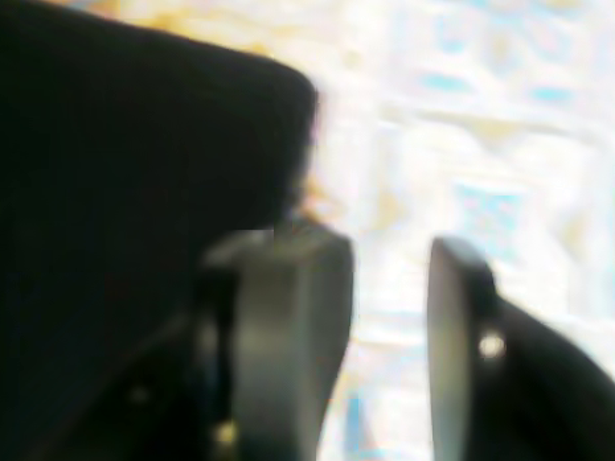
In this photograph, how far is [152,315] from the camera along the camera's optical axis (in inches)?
9.61

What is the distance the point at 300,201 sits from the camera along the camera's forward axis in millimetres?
261

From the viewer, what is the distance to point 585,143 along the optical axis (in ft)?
0.903

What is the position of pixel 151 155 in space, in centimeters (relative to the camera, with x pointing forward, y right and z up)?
(25.9, -5.3, 2.5)

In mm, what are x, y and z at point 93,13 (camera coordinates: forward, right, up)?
(272, -74, 74)

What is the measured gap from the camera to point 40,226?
0.250m

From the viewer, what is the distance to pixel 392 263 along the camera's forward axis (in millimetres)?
257

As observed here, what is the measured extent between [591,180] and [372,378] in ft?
0.371

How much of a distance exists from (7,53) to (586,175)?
8.29 inches

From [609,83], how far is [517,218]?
0.067m

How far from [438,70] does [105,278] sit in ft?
0.465

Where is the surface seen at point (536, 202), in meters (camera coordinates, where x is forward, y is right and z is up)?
(0.268, 0.085, 0.010)

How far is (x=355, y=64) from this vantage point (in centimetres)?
27.6

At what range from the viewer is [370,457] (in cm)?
23.9

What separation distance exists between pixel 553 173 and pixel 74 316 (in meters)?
0.178

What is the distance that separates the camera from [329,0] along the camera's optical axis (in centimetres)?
28.1

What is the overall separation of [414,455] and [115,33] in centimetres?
17.9

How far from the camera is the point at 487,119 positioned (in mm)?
275
